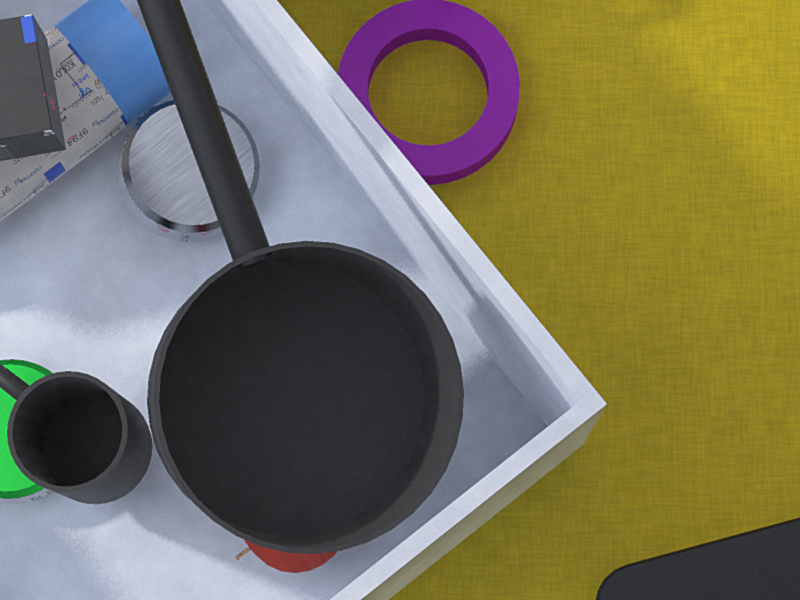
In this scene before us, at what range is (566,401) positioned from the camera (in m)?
1.291

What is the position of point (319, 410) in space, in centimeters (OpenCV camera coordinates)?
(-4.7, 6.4, 133.7)

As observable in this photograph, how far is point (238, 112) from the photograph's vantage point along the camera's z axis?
1454 mm

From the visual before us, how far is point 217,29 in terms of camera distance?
4.805ft

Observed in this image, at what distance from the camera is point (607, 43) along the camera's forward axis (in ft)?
4.808

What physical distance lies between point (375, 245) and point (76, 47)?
8.73 inches

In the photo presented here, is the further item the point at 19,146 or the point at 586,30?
the point at 586,30

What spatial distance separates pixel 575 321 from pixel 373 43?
0.216 meters

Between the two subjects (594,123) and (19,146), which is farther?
(594,123)

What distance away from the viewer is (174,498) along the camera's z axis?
140.7cm

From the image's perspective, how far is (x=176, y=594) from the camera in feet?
4.579

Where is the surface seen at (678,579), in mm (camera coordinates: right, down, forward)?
(169, 169, 1390)

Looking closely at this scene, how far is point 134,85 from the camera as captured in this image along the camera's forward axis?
1393mm

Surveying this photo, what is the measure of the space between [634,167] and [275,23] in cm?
27.9

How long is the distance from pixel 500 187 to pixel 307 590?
0.918 ft

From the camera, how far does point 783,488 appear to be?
1.410m
